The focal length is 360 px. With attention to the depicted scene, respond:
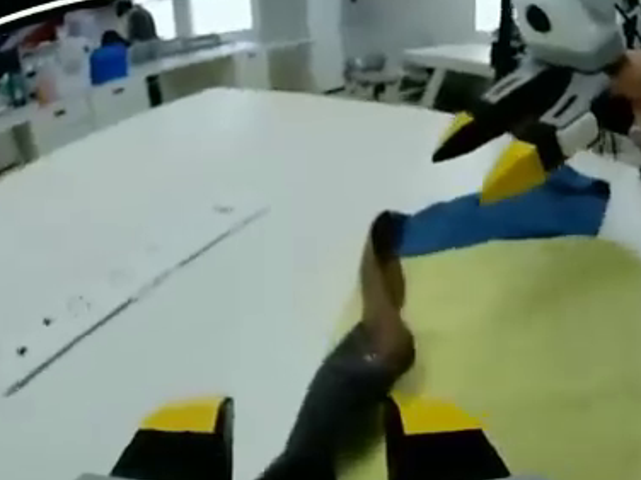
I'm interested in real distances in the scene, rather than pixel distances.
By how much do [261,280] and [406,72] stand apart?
2349mm

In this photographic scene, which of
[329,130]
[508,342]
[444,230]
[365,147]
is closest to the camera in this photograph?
[508,342]

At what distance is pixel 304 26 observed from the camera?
132.98 inches

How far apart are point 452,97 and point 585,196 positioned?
1763 millimetres

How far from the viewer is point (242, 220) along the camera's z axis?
331 millimetres

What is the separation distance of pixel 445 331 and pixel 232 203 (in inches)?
9.57

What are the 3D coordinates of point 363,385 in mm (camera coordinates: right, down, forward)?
(21, 67, 158)

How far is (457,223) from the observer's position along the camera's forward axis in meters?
0.308

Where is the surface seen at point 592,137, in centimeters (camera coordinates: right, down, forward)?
(18.0, -6.8, 18.2)

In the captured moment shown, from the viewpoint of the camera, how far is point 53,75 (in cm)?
149.9

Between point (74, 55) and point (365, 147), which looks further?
point (74, 55)

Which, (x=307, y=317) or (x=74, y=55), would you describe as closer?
(x=307, y=317)

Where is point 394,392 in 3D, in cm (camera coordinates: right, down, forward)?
(4.0, 8.0, 17.7)

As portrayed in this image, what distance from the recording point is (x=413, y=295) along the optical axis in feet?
0.772

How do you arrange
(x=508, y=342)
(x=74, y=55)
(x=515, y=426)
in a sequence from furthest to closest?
(x=74, y=55), (x=508, y=342), (x=515, y=426)

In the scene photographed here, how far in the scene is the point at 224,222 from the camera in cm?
33.0

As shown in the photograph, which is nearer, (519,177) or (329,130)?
(519,177)

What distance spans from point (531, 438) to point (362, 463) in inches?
3.42

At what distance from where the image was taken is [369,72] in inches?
116.29

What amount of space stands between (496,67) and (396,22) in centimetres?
374.1

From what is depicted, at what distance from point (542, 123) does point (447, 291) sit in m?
0.131

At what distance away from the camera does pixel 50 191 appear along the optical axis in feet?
1.440

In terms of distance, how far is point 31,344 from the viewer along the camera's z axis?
20.0 centimetres
